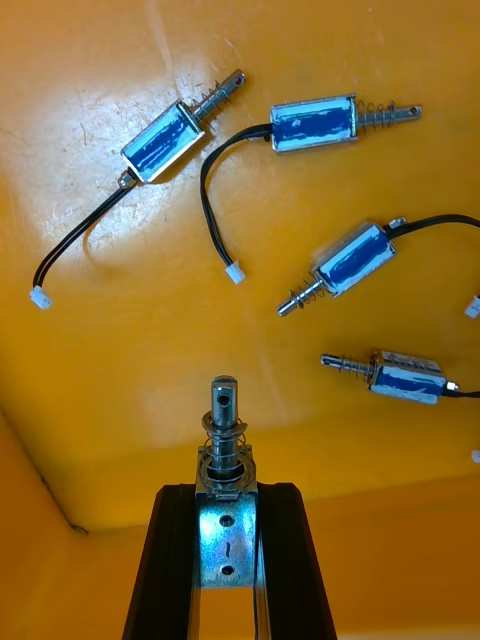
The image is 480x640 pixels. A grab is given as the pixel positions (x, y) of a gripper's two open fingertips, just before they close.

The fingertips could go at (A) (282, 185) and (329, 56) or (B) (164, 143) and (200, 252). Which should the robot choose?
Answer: A

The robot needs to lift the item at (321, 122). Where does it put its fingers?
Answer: [[249, 43], [330, 212]]

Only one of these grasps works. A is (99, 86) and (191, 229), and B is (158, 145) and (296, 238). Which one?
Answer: A

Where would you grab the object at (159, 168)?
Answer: [[111, 98], [213, 196]]

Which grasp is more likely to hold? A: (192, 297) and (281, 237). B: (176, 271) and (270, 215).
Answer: A

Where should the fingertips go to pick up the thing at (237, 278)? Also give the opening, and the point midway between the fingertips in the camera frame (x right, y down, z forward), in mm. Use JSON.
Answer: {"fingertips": [[206, 287], [258, 243]], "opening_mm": 30, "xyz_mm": [1, -19, 172]}

